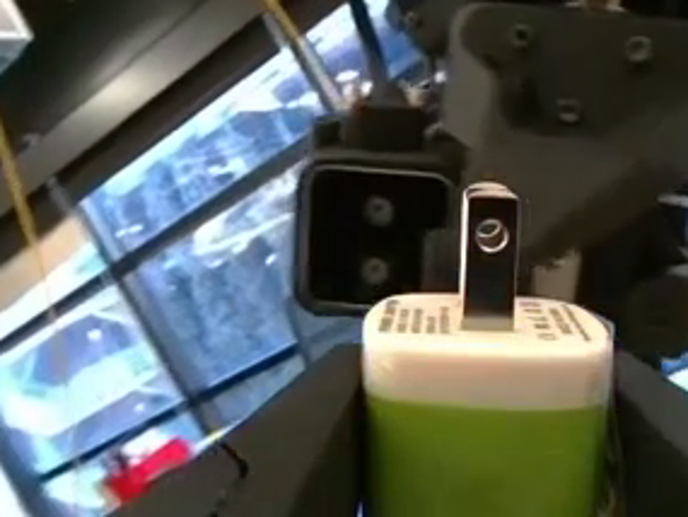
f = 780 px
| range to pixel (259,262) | 386.8 cm |
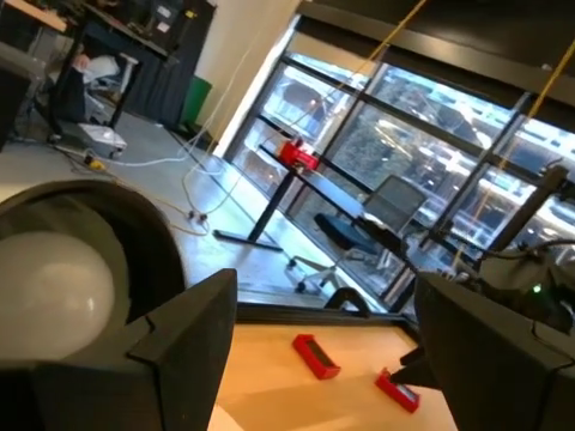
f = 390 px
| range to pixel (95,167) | 287.9 cm |
